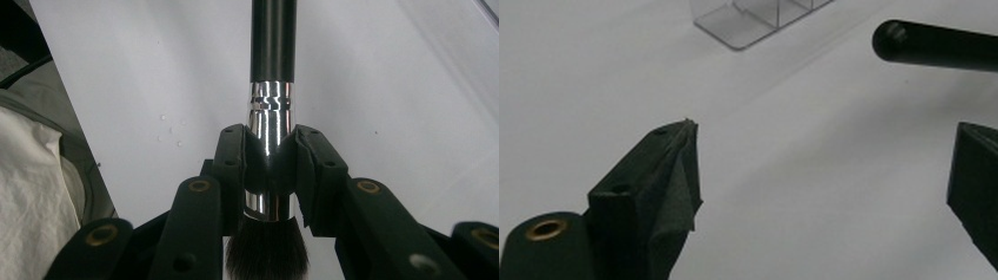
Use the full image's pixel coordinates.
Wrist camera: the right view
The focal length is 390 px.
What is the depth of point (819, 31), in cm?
31.9
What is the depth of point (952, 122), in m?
0.26
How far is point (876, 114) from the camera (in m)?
0.26
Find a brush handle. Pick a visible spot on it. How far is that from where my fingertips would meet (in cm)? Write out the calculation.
Where the fingertips would meet: at (821, 152), depth ≈ 11.2 cm
Brush handle: at (952, 49), depth ≈ 16.0 cm
Ahead = object depth - fingertip depth = 16.0 - 11.2 = 4.8 cm
Right of the fingertips ≈ 5.9 cm
Down from the fingertips ≈ -3.9 cm
Total distance = sqrt(ahead^2 + right^2 + down^2) = sqrt(4.8^2 + 5.9^2 + (-3.9)^2) = 8.5 cm
